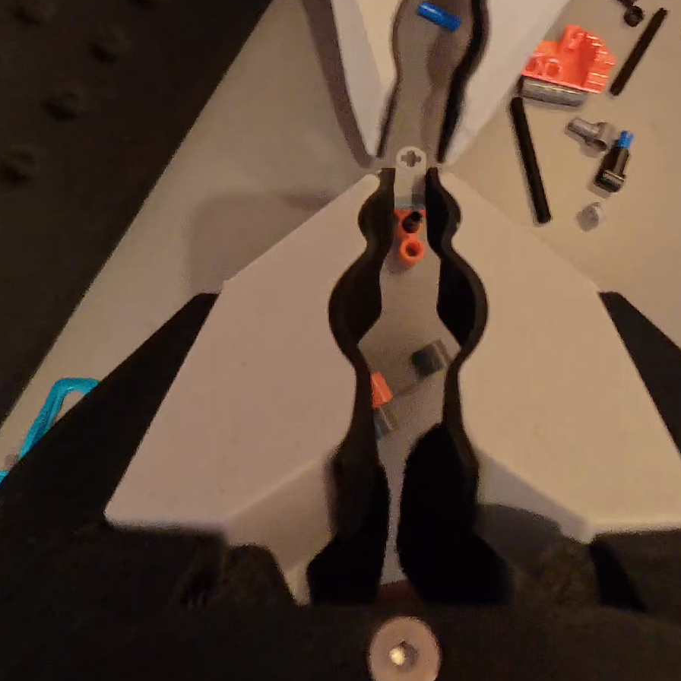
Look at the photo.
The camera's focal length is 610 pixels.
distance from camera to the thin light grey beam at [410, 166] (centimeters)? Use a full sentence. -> The range from the camera to the thin light grey beam at [410, 166] is 14.3 centimeters.
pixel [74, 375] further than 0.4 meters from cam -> No
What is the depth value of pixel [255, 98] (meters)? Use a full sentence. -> The z-distance from the camera to pixel [255, 98] is 0.199 meters.
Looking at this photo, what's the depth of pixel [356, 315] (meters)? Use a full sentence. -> Measured from the camera, pixel [356, 315] is 0.102 meters away.
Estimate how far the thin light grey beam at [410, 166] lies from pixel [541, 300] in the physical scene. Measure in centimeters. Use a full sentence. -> As the crow flies, pixel [541, 300] to the thin light grey beam at [410, 166] is 6.6 centimeters.
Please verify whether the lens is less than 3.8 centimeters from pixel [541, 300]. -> No
